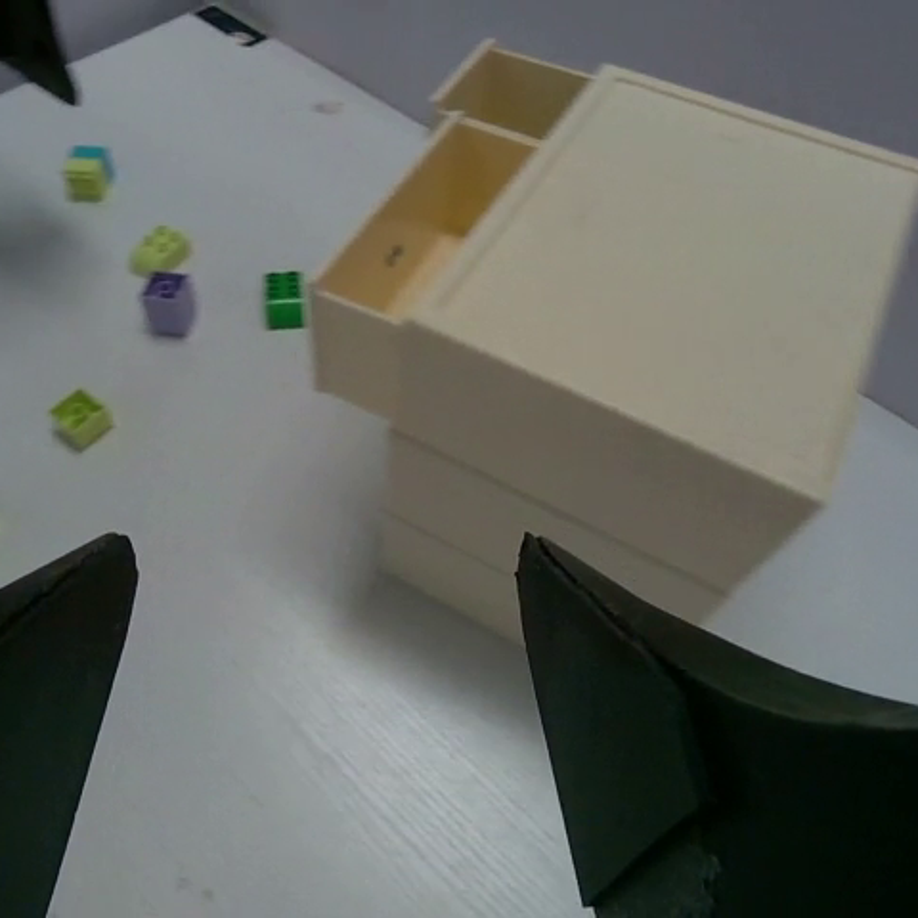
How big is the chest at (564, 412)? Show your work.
True size ≈ 32.0 cm
Edge pixels: (498, 628), (666, 82)
Apparent size = √((666 − 498)² + (628 − 82)²) = 571 px
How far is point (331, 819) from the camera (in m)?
0.423
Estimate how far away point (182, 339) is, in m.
0.618
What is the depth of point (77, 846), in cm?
41.5
